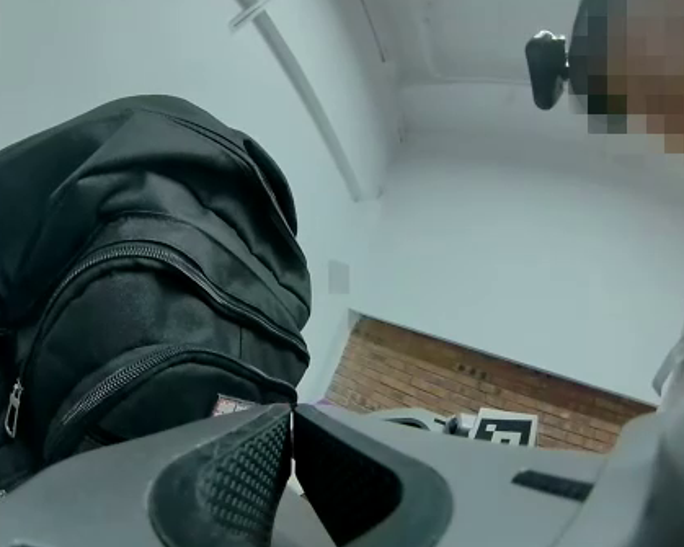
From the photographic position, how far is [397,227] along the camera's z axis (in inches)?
68.78

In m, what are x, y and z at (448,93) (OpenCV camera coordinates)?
(0.875, -1.383, 1.693)

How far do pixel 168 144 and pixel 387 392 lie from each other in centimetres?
159.8

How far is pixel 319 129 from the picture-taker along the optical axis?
3.960 ft

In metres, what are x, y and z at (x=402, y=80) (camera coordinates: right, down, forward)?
(0.537, -1.521, 1.728)

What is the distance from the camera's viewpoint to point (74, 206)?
71 millimetres

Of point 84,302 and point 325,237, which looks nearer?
point 84,302

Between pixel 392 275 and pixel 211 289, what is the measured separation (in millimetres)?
1532

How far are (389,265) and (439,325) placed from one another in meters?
0.498

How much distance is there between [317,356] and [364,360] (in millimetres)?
322

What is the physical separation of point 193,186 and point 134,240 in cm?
6.8

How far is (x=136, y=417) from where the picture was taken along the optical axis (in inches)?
3.09

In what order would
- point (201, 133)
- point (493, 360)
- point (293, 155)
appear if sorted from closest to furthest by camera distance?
point (201, 133), point (293, 155), point (493, 360)

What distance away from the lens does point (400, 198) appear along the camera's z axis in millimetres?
1846

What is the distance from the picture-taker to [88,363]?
0.067m

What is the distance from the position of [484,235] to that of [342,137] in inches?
41.22

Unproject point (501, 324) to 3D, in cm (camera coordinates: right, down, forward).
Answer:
(90.1, 26.7, 129.8)

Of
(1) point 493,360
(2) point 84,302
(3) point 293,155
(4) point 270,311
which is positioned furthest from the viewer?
(1) point 493,360

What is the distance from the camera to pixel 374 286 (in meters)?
1.628

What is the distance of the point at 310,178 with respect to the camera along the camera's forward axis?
123.8cm

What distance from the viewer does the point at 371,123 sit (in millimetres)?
1587

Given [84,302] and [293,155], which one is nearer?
[84,302]

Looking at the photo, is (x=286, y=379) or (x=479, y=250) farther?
(x=479, y=250)
